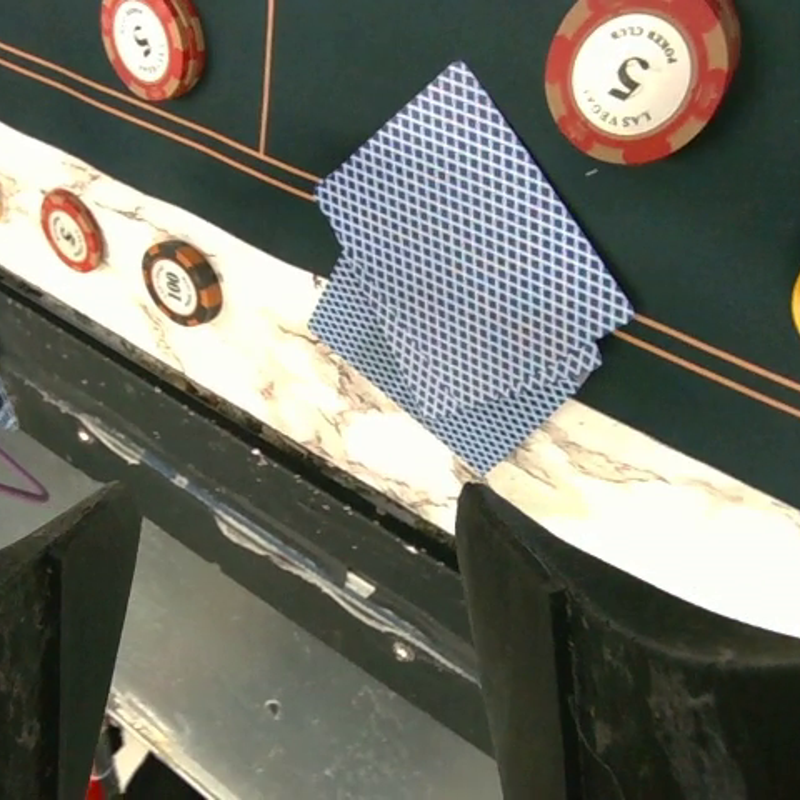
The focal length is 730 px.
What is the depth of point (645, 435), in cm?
23.2
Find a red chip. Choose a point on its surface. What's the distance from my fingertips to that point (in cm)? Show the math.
Where the fingertips would meet: at (300, 496), depth ≈ 14.9 cm
Red chip: at (69, 224), depth ≈ 34.8 cm
Forward = object depth − fingertip depth = 34.8 − 14.9 = 19.9 cm
Right of the fingertips ≈ -11.9 cm
Down from the fingertips ≈ -10.6 cm
Straight-line distance = √(forward² + right² + down²) = √(19.9² + (-11.9)² + (-10.6)²) = 25.5 cm
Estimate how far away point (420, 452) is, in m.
0.30
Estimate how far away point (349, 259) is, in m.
0.24
